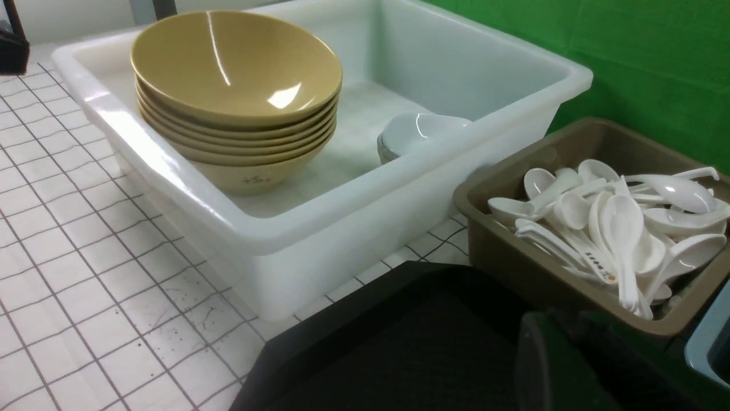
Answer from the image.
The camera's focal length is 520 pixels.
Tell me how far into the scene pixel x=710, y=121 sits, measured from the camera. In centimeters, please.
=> It's about 59.2 cm away.
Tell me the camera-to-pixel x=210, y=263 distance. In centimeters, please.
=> Roughly 54.1 cm.
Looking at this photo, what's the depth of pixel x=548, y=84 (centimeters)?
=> The depth is 66.6 cm.
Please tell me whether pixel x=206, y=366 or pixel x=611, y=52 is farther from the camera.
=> Pixel x=611, y=52 is deeper.
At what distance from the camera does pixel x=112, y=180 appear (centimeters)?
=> Looks like 64.7 cm.
